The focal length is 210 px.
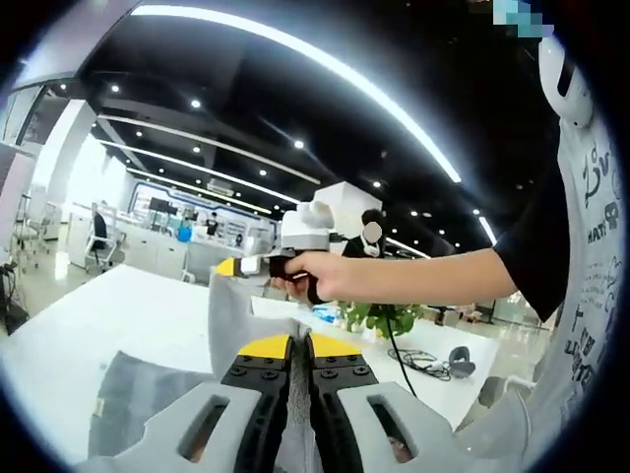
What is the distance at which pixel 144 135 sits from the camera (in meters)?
3.396

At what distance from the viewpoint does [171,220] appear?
4.743 metres

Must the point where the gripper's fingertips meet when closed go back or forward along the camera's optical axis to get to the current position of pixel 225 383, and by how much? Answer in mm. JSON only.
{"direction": "back", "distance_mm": 64}

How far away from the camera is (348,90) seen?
78.07 inches

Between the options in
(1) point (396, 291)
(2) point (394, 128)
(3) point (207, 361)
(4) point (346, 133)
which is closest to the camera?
(1) point (396, 291)

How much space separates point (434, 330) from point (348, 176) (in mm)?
3303

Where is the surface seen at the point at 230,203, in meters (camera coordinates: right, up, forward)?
(-1.996, 0.957, 5.212)

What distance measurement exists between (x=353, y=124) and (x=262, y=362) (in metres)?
3.069

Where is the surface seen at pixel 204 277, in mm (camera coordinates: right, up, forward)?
(-1261, -464, 2333)

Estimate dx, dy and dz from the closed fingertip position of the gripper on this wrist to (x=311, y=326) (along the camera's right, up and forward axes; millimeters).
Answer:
(28, -369, 825)

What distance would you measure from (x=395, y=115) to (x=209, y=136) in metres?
3.380

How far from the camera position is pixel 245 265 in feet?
0.927

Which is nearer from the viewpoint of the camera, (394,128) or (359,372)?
(359,372)

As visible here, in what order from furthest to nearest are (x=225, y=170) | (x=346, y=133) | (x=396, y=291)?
(x=225, y=170) > (x=346, y=133) > (x=396, y=291)

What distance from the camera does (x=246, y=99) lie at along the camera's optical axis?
94.98 inches

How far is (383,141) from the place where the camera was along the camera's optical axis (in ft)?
8.904

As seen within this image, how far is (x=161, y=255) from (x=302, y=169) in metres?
3.169

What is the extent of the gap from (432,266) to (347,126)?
2.979 metres

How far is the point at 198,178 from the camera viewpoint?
5.152m

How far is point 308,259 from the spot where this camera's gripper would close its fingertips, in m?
0.141

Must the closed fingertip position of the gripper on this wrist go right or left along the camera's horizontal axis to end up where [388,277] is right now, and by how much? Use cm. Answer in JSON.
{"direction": "right", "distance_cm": 9.1}

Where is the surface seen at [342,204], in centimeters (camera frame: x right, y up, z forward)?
(67.0, 66.2, 384.7)

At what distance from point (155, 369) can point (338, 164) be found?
3.849 metres

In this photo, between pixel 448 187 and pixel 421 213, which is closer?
pixel 448 187

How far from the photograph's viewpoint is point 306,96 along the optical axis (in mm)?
2236

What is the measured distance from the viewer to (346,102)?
221.0 centimetres

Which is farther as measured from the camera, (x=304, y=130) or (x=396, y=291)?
(x=304, y=130)
